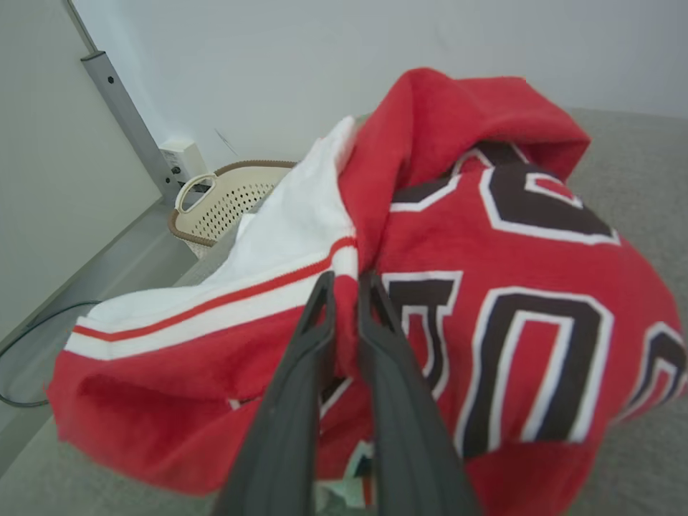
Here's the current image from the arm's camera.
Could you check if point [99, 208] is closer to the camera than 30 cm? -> No
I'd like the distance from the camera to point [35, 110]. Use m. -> Approximately 0.517 m.
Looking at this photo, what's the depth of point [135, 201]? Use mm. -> The depth is 685 mm.
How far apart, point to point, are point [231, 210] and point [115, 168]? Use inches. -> About 8.7 in, straight-line.
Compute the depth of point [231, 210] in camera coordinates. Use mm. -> Roughly 690 mm.
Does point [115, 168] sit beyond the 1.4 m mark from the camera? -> No
